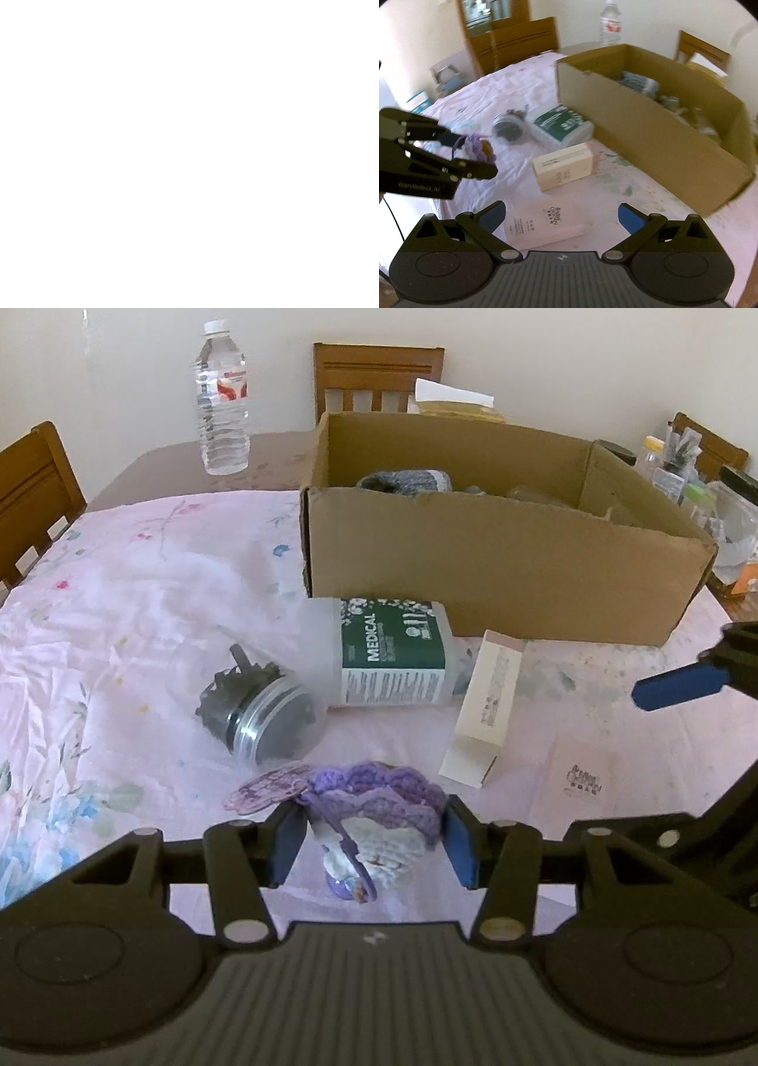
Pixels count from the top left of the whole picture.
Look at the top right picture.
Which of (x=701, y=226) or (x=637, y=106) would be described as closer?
(x=701, y=226)

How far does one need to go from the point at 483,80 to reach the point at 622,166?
432mm

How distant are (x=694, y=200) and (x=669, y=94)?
9.52 inches

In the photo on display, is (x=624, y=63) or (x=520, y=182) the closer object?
(x=520, y=182)

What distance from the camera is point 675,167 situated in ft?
0.564

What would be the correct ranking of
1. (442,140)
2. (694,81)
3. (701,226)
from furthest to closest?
(694,81) > (442,140) > (701,226)

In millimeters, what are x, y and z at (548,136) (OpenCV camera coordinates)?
(-18, -33, 223)

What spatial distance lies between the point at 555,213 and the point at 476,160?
94 millimetres

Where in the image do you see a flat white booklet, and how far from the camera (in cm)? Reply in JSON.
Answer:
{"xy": [543, 224], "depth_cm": 16.1}

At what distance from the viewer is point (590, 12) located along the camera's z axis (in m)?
1.091

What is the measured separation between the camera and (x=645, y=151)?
0.645 ft

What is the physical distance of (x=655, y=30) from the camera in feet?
2.839

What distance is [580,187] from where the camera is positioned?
0.217 meters

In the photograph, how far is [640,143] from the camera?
19.6 cm

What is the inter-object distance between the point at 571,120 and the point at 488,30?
2.727 m

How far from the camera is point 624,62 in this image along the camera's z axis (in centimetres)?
34.1

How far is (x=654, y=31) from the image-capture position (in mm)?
877

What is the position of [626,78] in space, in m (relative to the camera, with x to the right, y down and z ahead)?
(0.111, -0.144, 0.265)
